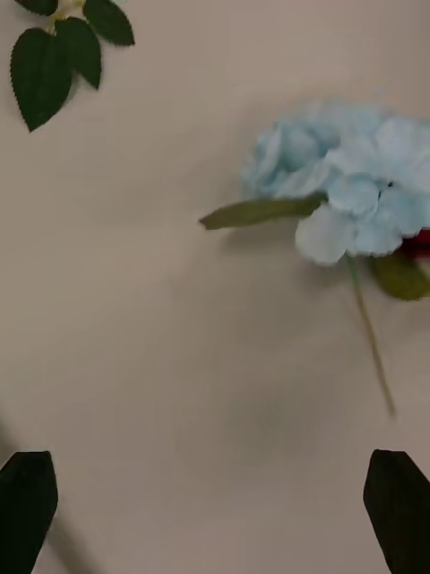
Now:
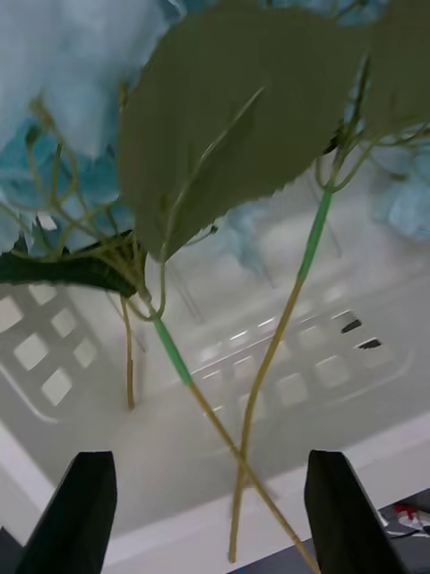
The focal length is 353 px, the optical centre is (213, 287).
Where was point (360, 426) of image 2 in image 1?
out of view
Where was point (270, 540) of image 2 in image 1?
out of view
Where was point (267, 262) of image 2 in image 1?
out of view
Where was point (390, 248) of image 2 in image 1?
out of view
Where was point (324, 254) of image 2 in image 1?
out of view
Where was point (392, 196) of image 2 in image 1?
out of view
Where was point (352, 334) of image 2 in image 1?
out of view
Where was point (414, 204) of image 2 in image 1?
out of view
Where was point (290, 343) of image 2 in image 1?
out of view
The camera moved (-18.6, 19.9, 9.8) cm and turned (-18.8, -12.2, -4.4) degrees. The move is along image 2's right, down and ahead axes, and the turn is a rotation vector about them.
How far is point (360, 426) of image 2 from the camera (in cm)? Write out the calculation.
In image 1: out of view, so can't triangulate
Estimated depth: about 16.7 cm
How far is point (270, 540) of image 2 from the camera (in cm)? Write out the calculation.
In image 1: out of view, so can't triangulate
Estimated depth: about 33.7 cm
